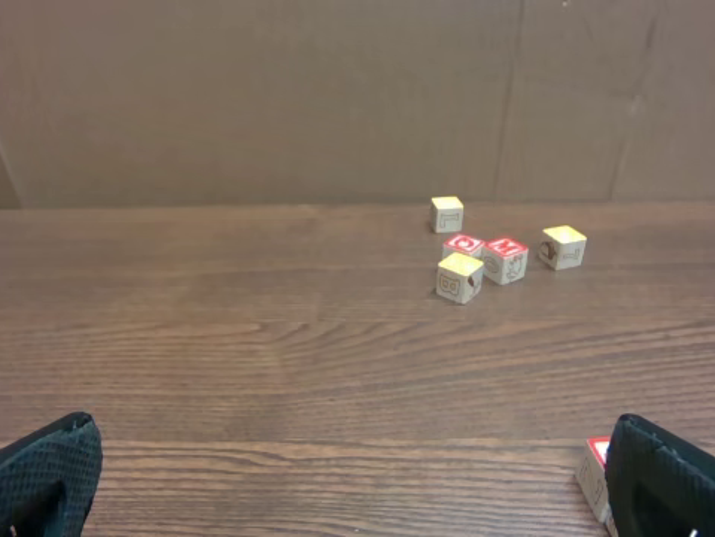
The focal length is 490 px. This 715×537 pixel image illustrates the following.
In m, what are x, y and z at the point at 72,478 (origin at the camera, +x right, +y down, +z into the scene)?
(-0.047, 0.034, 0.078)

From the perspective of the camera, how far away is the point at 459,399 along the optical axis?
12.95 inches

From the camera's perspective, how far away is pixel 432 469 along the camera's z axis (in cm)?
28.2

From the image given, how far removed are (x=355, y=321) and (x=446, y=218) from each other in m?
0.186

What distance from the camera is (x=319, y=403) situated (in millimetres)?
326

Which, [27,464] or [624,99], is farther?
[624,99]

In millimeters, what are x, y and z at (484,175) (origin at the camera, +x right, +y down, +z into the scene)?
(158, -115, 603)

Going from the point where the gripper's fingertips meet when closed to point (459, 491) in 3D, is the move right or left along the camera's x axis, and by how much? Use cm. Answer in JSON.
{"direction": "right", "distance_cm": 6.0}

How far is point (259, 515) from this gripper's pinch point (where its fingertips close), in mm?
196

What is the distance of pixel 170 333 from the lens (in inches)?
15.50

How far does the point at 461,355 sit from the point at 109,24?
0.522 metres

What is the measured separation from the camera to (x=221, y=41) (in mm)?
539

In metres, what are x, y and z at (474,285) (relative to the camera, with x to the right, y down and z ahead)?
(0.102, 0.015, 0.424)

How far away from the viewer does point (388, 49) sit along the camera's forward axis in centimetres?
53.5

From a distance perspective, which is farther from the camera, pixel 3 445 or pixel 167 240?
pixel 167 240

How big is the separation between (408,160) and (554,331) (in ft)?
0.960

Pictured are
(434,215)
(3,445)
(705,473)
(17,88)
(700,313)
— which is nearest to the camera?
(705,473)

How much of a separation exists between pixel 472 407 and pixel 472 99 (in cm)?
37.6

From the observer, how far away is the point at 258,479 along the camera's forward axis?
276mm

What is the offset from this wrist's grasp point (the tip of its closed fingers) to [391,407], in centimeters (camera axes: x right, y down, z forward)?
(2.5, 5.8, 22.6)

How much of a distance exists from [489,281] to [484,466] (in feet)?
0.682

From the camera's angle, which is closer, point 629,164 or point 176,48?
point 176,48

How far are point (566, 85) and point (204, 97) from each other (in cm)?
41.8

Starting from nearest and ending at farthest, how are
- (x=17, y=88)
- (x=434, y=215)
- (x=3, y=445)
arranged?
(x=3, y=445), (x=434, y=215), (x=17, y=88)

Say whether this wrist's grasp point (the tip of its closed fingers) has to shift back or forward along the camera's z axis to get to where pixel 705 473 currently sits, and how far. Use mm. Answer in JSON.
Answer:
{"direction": "back", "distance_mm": 26}

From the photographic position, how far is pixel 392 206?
0.610 metres

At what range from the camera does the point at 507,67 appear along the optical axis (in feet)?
1.769
